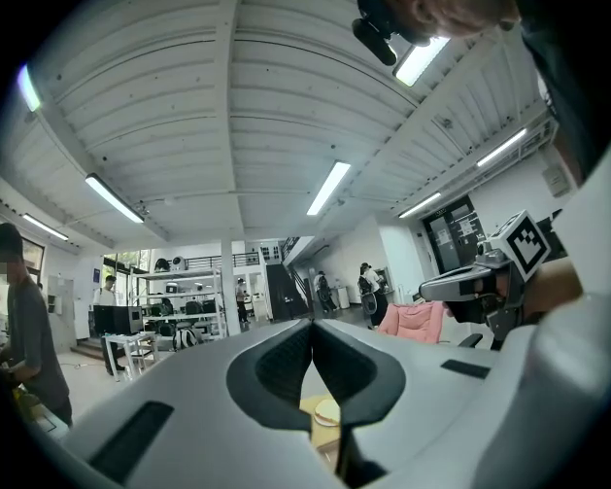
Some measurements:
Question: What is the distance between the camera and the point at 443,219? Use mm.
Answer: 3806 mm

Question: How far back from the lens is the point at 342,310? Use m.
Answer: 4.300 m

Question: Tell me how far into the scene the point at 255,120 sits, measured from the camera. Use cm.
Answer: 123.7 cm

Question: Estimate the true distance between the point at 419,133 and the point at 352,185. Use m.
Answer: 1.414 m

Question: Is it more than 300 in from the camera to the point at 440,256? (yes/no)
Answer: no

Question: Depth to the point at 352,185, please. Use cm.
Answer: 258.4 cm

